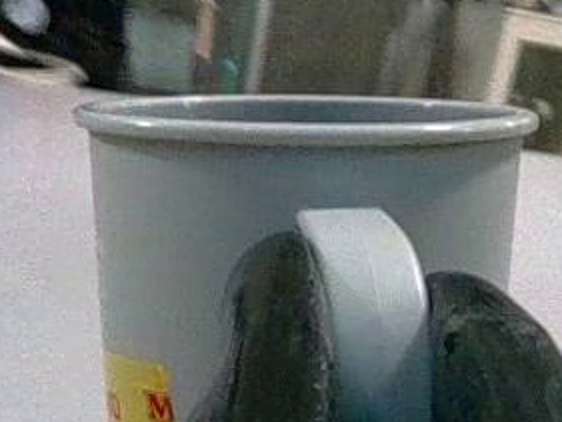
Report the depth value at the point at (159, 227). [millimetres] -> About 127 mm
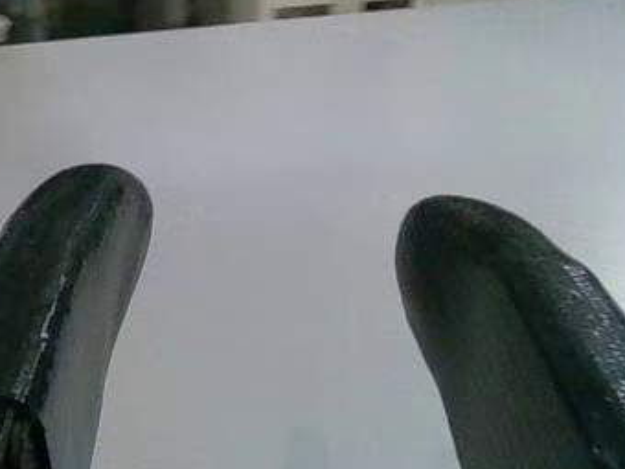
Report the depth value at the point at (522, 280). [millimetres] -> About 80 mm
